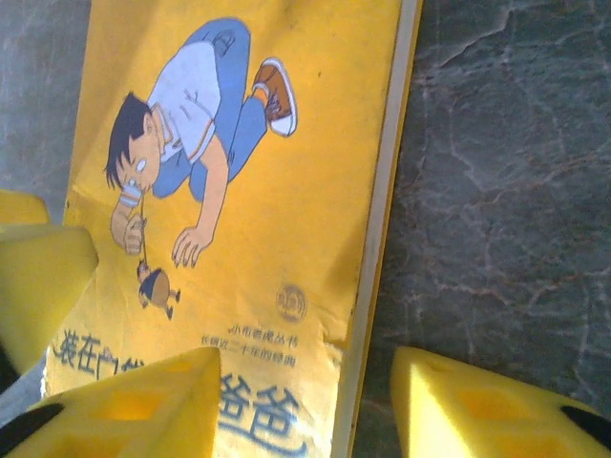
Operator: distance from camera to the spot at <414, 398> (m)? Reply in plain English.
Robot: The spot at <414, 398> has a depth from the camera of 0.080 metres.
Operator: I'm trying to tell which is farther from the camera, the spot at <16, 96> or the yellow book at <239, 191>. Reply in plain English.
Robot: Looking at the spot at <16, 96> and the yellow book at <239, 191>, the one further back is the spot at <16, 96>.
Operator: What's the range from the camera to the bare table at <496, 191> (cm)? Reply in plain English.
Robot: The camera sees the bare table at <496, 191> at a depth of 8.4 centimetres.
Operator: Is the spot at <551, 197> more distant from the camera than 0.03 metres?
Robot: Yes
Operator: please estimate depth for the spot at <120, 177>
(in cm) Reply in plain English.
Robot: The range from the camera to the spot at <120, 177> is 14.0 centimetres.
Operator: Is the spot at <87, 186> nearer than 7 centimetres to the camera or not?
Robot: No
